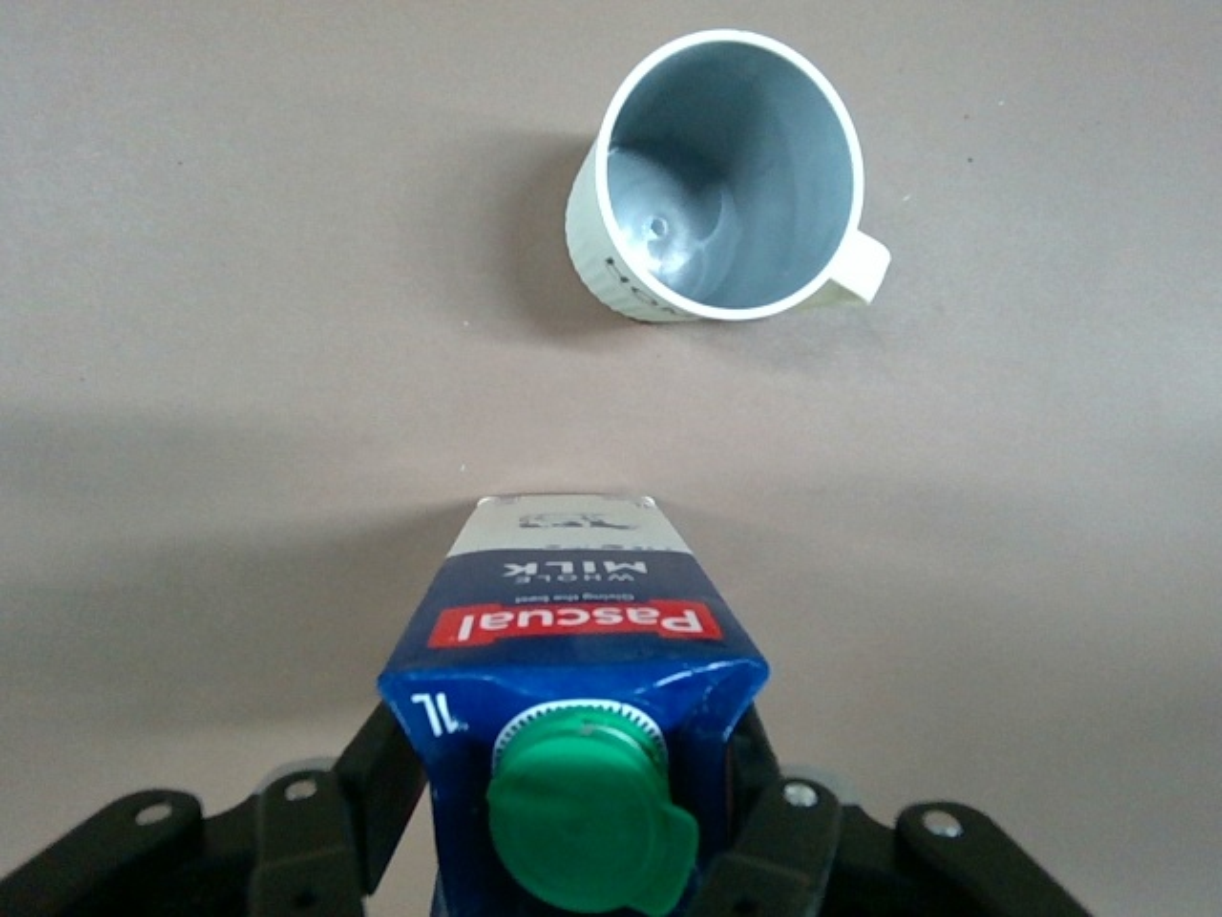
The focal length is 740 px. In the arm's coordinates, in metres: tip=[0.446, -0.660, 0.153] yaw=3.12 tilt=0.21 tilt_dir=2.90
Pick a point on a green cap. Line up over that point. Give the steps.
Green cap: at (581, 807)
Where the gripper would land: (570, 746)
Gap right in the picture ≈ -0.005 m
Gap up in the picture ≈ 0.017 m (measured in the arm's xy plane; from this camera angle, the point appears below the landing spot)
Picture right, in the arm's axes = (cos(yaw), sin(yaw)) = (cos(3.12), sin(3.12)) = (-1.000, 0.022)
Picture up, in the arm's axes = (-sin(yaw), cos(yaw)) = (-0.022, -1.000)
Move = gap right × picture right + gap up × picture up = -0.005 × (-1.000, 0.022) + 0.017 × (-0.022, -1.000) = (0.005, -0.017) m
Target = tip + move = (0.446, -0.660) + (0.005, -0.017) = (0.451, -0.677) m
Length of the move = √(0.005² + (-0.017)²) = 0.018 m
Already lined up (within 0.02 m)? 0.018 < 0.02, so yes
